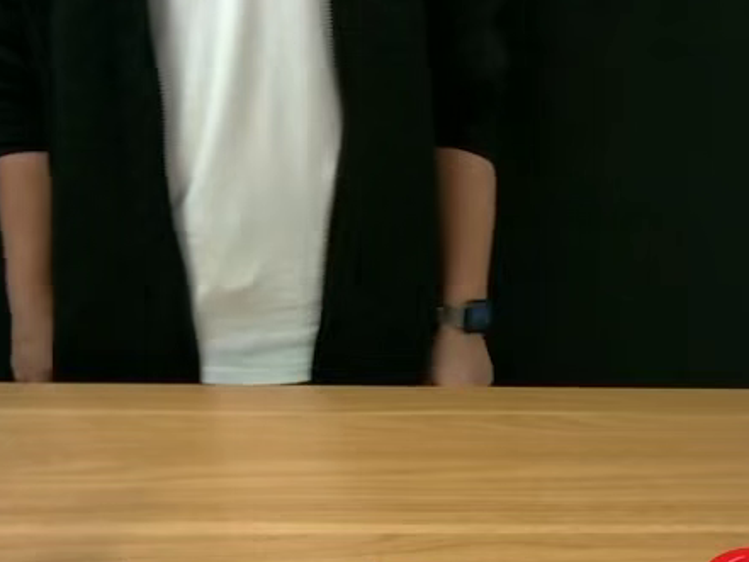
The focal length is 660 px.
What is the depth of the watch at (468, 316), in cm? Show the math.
True span ≈ 5.5 cm
Edges: (439, 316), (491, 316)
Span in the image = 491 − 439 = 52 px
Depth = focal length × true span ÷ span in the image = 660 × 5.5 ÷ 52 = 69.8 cm
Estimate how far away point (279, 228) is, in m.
0.621
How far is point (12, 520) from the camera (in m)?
0.435
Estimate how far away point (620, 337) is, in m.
0.851
